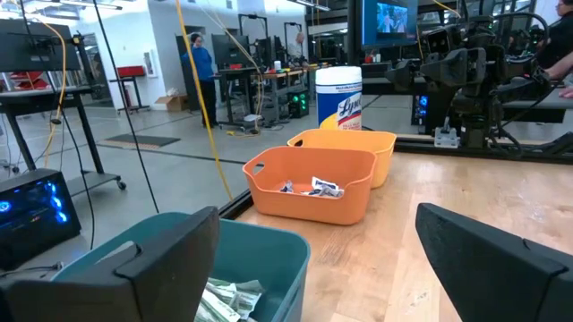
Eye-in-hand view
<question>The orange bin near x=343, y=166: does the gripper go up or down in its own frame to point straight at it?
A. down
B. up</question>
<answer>A.</answer>
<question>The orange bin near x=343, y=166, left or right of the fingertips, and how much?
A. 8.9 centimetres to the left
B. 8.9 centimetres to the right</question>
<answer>B.</answer>
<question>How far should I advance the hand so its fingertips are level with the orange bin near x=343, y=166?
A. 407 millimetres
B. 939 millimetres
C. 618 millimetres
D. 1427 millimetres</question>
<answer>A.</answer>
